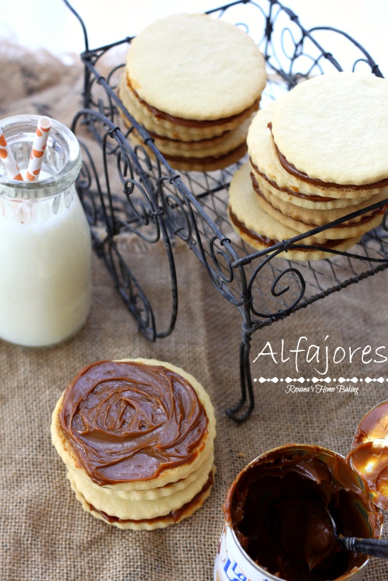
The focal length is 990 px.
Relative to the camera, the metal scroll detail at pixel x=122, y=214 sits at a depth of 588 mm.
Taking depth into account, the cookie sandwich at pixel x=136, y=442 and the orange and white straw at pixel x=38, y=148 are 136 mm apart.
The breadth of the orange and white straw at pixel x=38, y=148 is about 5 mm.
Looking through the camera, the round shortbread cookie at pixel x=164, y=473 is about 433 mm away.
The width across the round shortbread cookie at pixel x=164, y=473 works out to 69 mm.
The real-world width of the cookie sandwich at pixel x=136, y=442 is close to 72 mm.
